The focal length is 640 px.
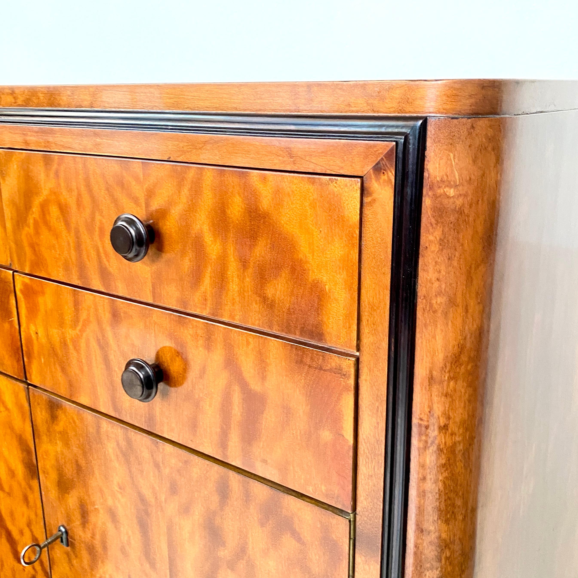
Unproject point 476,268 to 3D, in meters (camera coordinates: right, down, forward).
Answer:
(0.12, -0.01, 0.42)

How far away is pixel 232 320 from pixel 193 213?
92mm

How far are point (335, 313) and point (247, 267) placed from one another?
0.08 m

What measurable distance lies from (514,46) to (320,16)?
31 centimetres

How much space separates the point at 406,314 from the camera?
0.43 metres

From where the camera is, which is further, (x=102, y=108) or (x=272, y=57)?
(x=272, y=57)

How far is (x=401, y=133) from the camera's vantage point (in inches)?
15.7

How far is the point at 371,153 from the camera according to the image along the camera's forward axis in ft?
1.36

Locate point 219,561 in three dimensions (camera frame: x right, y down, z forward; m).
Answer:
(-0.06, 0.25, 0.58)

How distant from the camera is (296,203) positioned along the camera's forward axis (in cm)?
45

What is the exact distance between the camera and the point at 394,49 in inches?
36.8

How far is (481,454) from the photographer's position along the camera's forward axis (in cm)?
48

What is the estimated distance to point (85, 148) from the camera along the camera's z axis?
1.89 ft

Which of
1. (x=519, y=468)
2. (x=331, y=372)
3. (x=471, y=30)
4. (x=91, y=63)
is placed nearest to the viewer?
(x=331, y=372)

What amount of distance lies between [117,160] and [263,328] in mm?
197

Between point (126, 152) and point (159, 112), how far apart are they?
5 cm

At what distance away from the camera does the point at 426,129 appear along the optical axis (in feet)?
1.28

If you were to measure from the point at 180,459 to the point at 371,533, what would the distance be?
0.20 m

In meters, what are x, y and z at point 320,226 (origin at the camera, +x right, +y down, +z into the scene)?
(0.02, -0.04, 0.45)

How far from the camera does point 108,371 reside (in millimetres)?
625

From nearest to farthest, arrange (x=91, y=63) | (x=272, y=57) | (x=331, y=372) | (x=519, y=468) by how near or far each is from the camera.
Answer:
(x=331, y=372) < (x=519, y=468) < (x=272, y=57) < (x=91, y=63)

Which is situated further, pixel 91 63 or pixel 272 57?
pixel 91 63
